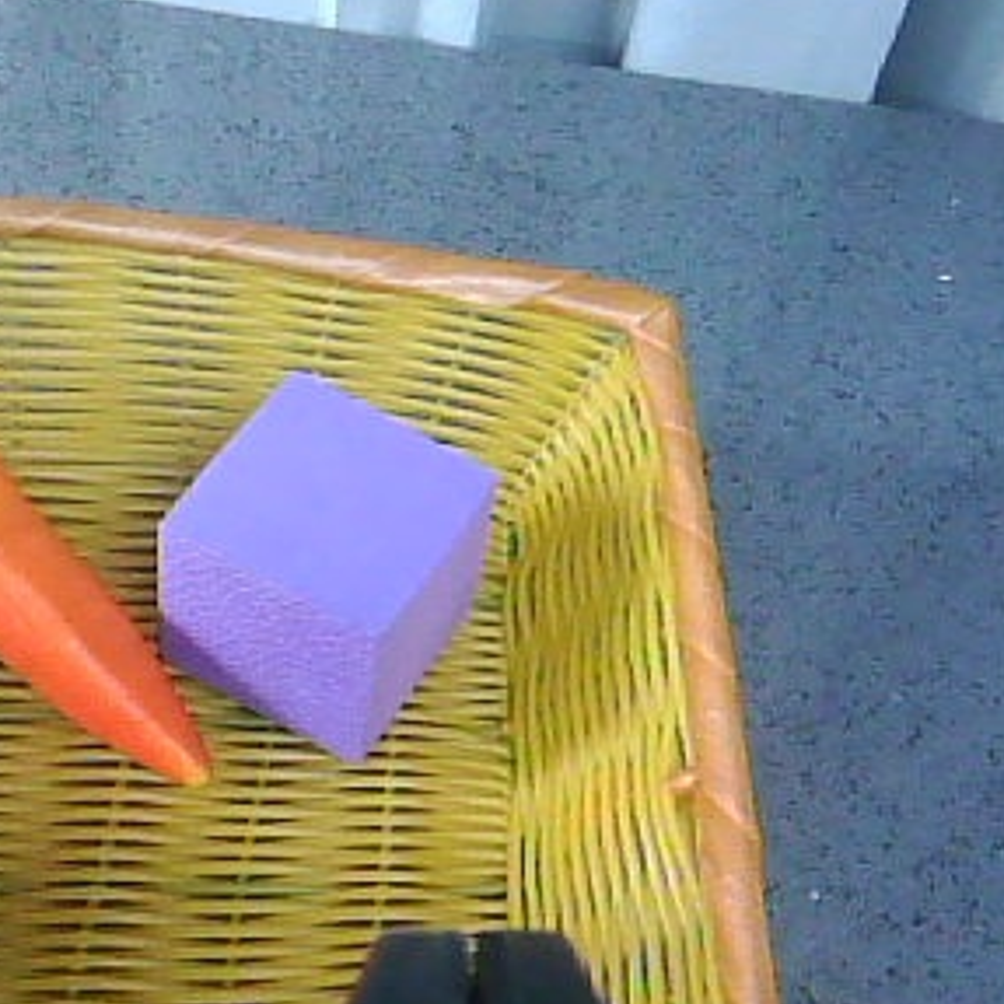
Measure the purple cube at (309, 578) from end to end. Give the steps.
Physical size ≈ 7.9 cm
Edge pixels: (242, 701), (395, 422)
Apparent size = √((395 - 242)² + (701 - 422)²) = 318 px
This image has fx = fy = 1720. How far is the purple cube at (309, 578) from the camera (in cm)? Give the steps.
Distance = focal length × physical size / apparent size = 1720 × 7.9 / 318 = 42.7 cm
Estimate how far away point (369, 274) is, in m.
0.454
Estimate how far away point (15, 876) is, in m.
0.404
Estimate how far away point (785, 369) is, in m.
0.556
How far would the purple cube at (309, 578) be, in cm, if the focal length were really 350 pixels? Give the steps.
Distance = focal length × physical size / apparent size = 350 × 7.9 / 318 = 8.7 cm
